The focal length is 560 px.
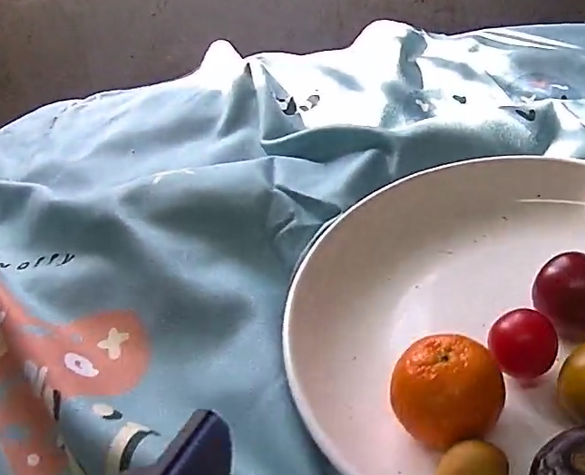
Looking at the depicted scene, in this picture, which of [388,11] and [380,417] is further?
[388,11]

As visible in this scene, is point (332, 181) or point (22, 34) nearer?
point (332, 181)

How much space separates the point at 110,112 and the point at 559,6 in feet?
2.978

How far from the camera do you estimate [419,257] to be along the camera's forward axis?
0.300m

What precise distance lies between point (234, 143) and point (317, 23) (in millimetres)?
647

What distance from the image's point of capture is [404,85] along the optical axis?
47.1 cm

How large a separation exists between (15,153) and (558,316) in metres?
0.515

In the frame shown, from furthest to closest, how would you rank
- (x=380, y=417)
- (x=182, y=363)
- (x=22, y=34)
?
(x=22, y=34) > (x=182, y=363) > (x=380, y=417)

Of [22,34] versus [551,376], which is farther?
[22,34]

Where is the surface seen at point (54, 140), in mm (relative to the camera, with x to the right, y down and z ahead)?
(-247, -96, 528)

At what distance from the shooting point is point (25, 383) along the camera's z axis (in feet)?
0.887

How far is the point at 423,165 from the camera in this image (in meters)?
0.344

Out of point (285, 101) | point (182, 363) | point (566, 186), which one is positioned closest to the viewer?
point (182, 363)

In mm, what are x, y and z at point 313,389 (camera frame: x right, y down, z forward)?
(7, 60, 218)

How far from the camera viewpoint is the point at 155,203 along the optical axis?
0.334 meters

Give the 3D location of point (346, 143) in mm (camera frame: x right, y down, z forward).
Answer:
(35, -64, 375)

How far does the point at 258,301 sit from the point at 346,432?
97 millimetres

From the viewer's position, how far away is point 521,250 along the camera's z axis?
296 mm

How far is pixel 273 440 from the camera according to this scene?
217 millimetres

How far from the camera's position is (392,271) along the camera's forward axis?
29.2cm

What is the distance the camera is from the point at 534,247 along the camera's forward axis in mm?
295

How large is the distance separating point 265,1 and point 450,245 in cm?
80.9
